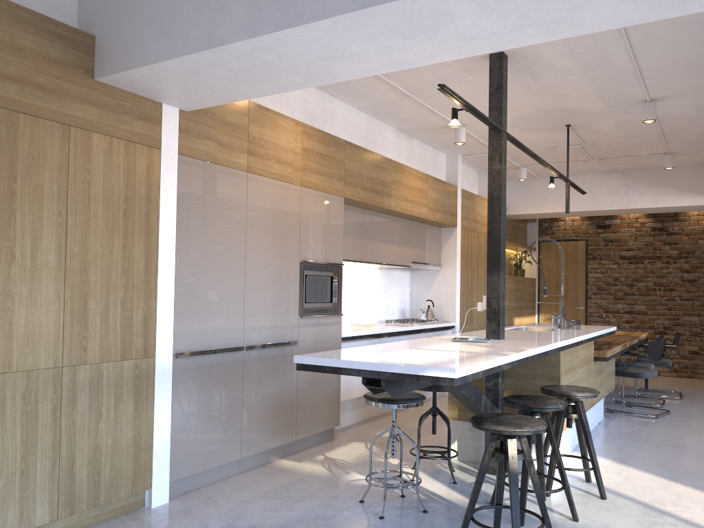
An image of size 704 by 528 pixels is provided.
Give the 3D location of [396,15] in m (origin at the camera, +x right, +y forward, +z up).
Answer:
(0.17, 2.28, 0.96)

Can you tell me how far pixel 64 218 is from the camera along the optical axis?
9.55ft

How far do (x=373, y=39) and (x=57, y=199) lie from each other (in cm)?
165

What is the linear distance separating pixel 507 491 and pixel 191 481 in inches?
76.0

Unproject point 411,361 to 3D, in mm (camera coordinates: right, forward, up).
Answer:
(267, 2742, -395)

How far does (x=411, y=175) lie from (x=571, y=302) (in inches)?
201

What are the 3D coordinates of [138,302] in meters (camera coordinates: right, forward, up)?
(-1.15, 3.28, -0.15)

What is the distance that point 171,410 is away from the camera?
3.48 metres

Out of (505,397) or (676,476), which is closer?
(505,397)

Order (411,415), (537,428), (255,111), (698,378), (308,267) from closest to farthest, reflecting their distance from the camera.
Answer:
1. (537,428)
2. (255,111)
3. (308,267)
4. (411,415)
5. (698,378)

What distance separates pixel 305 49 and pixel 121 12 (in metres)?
1.02

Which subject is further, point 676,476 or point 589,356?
point 589,356

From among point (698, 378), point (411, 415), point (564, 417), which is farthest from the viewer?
point (698, 378)

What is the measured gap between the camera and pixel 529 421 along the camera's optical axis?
2.83 meters

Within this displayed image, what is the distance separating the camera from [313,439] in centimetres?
477

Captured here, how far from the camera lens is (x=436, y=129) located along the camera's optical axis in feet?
20.3

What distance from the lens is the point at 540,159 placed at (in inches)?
196

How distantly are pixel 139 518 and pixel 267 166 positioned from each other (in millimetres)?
2316

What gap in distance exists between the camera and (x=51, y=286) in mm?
2858

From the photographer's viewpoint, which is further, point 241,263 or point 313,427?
point 313,427

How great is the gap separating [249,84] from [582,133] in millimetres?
4289

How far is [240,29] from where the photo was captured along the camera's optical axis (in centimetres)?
255

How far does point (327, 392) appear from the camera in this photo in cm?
485
